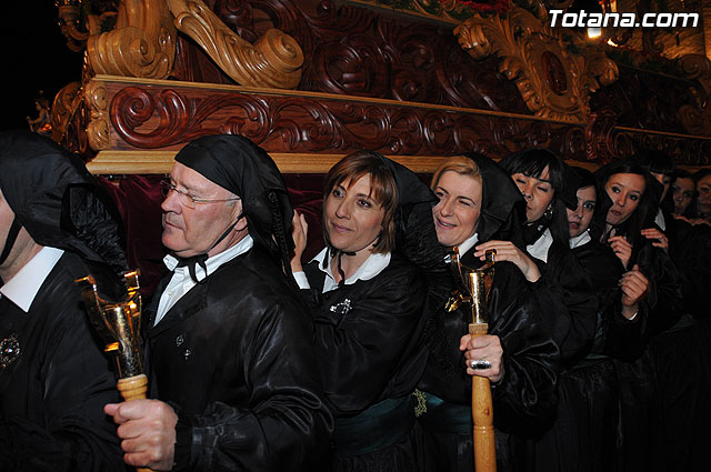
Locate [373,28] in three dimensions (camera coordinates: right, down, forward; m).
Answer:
(0.11, -1.29, 3.36)

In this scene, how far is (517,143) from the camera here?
3904mm

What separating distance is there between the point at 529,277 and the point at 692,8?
723cm

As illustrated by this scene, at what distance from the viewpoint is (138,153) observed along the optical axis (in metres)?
2.42

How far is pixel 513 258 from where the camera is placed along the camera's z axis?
2.49 m

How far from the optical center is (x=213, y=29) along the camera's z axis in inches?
103

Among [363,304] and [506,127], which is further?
[506,127]

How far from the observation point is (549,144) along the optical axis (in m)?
4.14

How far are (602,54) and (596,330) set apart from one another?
2.59 metres

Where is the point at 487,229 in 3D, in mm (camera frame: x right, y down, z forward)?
(632, -32, 2604)

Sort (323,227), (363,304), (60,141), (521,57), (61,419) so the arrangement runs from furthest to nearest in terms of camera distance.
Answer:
(521,57) > (60,141) > (323,227) > (363,304) > (61,419)

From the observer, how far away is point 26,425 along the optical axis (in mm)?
1285

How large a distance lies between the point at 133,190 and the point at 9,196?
87 centimetres

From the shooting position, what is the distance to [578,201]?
3461mm

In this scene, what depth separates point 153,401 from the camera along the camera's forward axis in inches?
50.2

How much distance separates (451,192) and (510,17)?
216cm

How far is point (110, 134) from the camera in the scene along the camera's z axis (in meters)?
2.37

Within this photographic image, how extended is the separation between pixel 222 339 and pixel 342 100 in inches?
72.1

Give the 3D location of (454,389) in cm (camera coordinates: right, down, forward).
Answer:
(44, 68, 240)

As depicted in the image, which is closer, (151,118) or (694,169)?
(151,118)

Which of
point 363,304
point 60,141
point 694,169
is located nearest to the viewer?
point 363,304

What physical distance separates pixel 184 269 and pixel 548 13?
3871 mm

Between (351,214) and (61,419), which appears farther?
(351,214)
